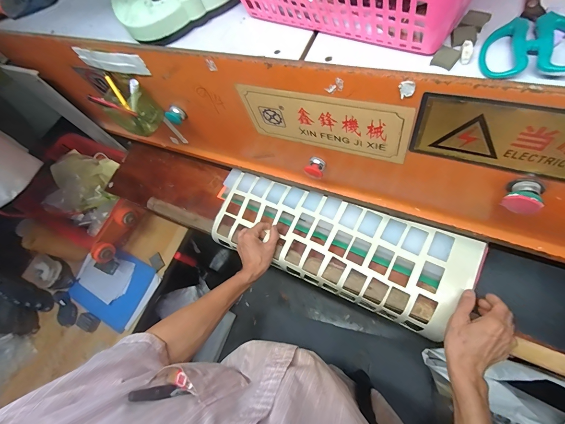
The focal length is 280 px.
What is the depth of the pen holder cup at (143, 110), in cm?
60.9
